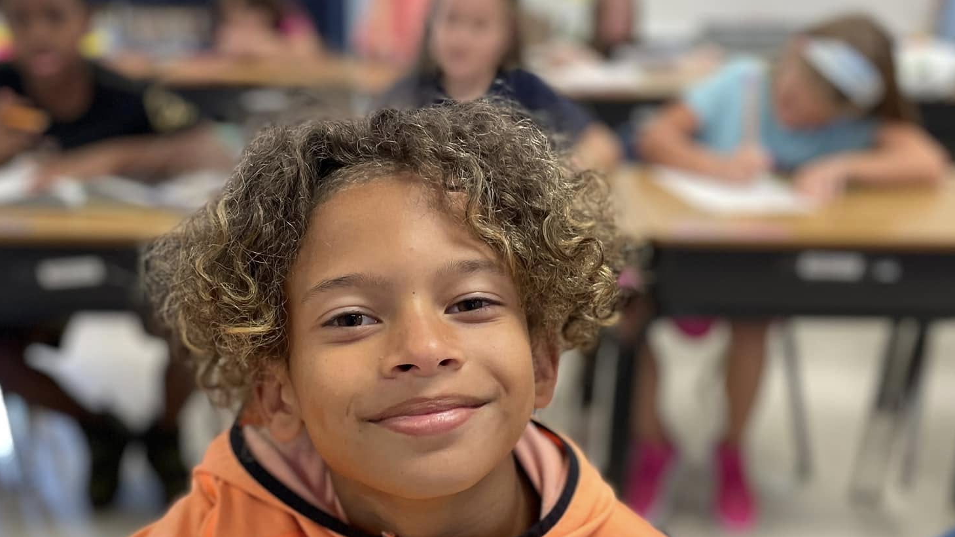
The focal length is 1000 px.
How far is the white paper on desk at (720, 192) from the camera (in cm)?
227.0
